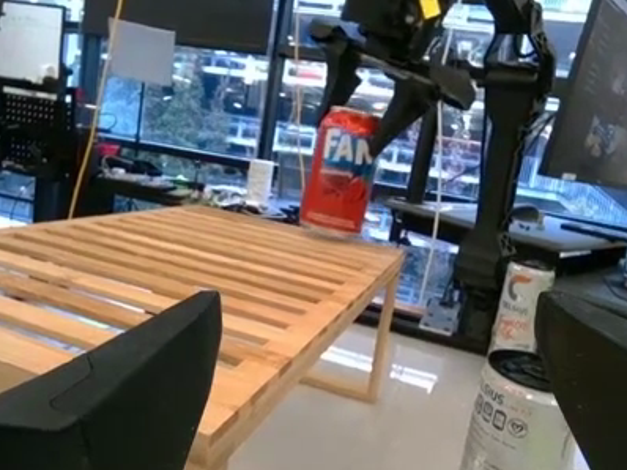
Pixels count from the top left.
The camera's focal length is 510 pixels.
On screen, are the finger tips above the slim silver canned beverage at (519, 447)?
yes
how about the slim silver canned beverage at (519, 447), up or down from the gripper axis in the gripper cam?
down
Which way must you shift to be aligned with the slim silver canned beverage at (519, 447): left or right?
right
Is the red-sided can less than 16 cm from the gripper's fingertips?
no
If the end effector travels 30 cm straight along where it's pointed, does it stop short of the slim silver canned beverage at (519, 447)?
no
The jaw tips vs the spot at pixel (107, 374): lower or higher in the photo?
higher
